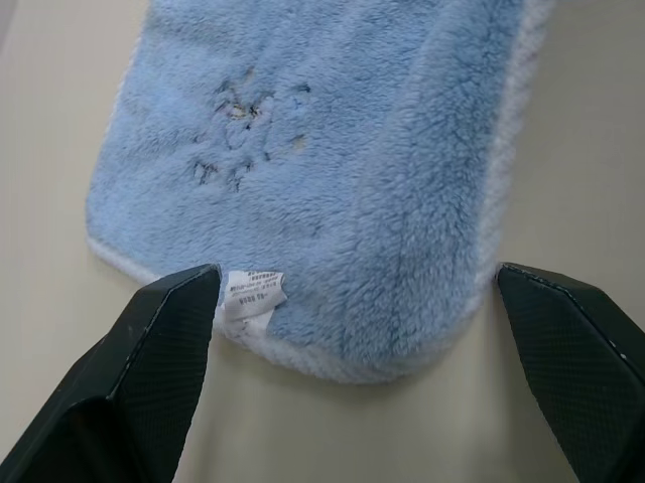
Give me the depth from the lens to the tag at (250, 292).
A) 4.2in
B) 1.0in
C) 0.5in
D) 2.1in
A) 4.2in

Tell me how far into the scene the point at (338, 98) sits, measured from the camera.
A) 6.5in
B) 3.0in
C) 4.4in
C) 4.4in

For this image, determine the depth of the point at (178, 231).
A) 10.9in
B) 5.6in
B) 5.6in

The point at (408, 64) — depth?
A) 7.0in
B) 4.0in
B) 4.0in

